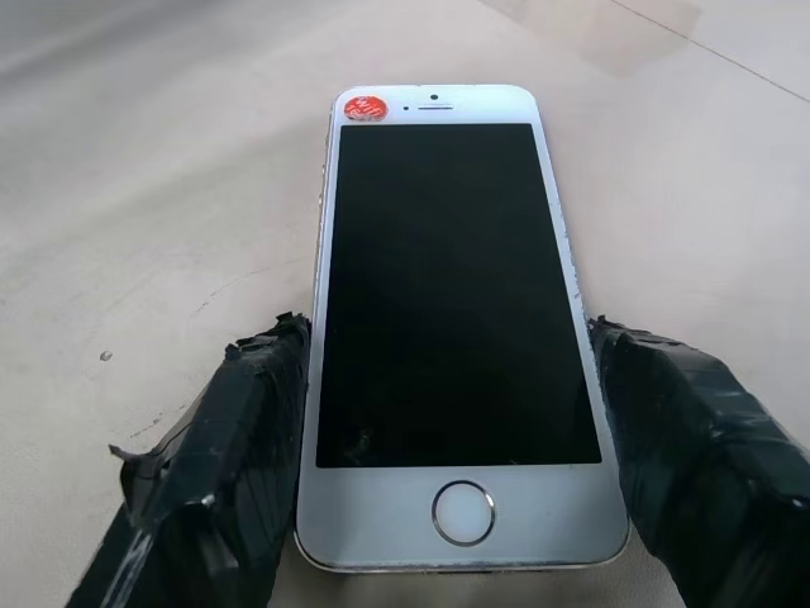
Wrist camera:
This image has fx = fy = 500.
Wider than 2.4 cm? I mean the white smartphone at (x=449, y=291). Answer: Yes
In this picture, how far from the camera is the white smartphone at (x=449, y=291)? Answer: I'd estimate 10.6 cm.
